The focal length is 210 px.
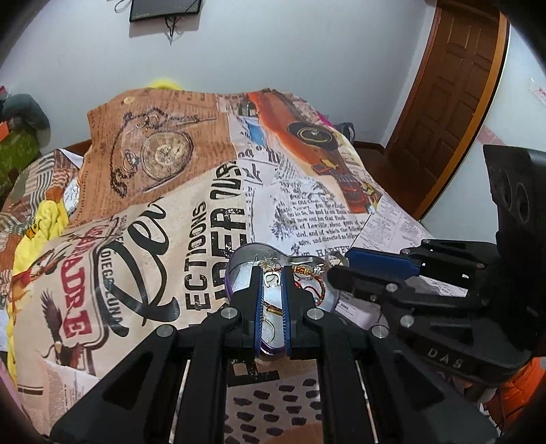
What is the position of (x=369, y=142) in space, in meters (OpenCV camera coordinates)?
(1.001, -0.807, 1.931)

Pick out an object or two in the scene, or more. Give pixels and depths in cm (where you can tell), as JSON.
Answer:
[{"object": "wooden door", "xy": [454, 85]}, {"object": "small silver ring", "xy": [272, 279]}, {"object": "newspaper-print bedspread", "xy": [204, 205], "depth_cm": 24.7}, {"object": "heart-shaped purple tin", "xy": [235, 263], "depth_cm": 17.6}]

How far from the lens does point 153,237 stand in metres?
0.220

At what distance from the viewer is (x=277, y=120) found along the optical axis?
610 millimetres

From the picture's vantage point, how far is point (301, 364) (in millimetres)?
139

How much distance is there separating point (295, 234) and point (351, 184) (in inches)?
6.66

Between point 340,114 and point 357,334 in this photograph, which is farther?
point 340,114

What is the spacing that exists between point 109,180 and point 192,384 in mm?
488

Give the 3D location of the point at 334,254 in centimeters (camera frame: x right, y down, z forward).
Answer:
(7.0, 3.9, 23.2)

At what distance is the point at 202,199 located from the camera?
0.836 ft

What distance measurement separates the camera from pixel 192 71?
94.9 cm

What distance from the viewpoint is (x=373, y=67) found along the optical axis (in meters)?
1.243

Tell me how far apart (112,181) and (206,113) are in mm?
300

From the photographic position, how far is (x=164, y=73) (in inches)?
34.84

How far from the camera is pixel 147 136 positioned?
0.396m

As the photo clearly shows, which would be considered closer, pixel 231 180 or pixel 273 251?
pixel 273 251

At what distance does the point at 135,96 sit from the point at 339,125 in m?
1.473

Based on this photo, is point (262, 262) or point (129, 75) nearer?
point (262, 262)
